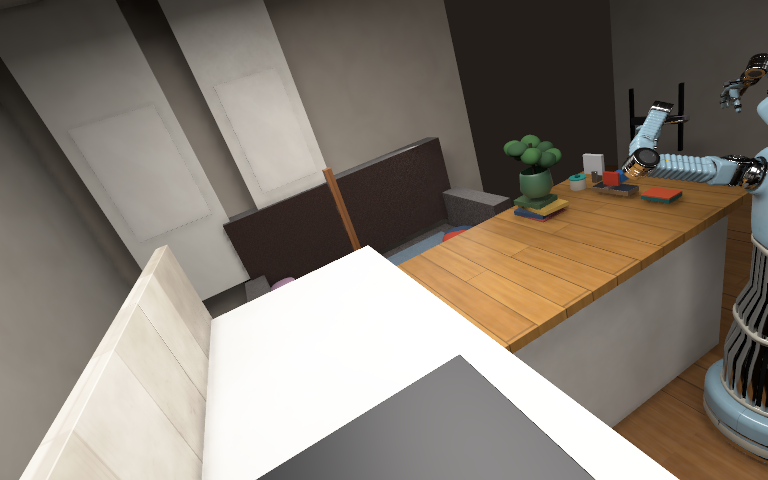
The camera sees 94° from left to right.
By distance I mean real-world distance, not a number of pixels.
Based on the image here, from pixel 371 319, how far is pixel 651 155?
117.2 centimetres

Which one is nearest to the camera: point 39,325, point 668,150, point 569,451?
point 569,451

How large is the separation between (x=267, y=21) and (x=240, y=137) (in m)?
0.715

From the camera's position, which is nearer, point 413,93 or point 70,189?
point 70,189

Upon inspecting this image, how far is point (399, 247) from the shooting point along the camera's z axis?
2984mm

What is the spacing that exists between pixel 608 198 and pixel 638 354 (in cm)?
84.5

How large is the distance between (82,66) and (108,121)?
0.937 ft

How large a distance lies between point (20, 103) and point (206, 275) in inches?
54.41

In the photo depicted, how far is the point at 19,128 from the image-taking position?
2.065 m

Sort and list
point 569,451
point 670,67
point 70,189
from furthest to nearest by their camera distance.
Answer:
1. point 670,67
2. point 70,189
3. point 569,451

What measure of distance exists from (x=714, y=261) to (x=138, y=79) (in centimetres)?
325.0

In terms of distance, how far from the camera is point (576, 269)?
5.148ft

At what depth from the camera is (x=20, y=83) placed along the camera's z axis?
1.843 metres

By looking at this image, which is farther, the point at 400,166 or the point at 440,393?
the point at 400,166

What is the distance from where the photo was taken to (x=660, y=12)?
133.56 inches

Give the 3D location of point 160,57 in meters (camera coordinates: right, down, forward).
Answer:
(-1.383, -1.129, 2.235)

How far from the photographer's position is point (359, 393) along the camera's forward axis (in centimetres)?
80.4

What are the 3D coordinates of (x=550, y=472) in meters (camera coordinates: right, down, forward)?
(0.158, 0.221, 0.343)

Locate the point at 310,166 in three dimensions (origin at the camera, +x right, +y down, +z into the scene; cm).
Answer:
(-51.2, -51.2, 251.5)

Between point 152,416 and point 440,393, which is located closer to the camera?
point 440,393

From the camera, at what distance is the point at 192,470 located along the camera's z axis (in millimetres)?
710

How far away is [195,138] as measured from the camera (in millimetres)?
2419

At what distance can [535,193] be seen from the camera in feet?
6.645
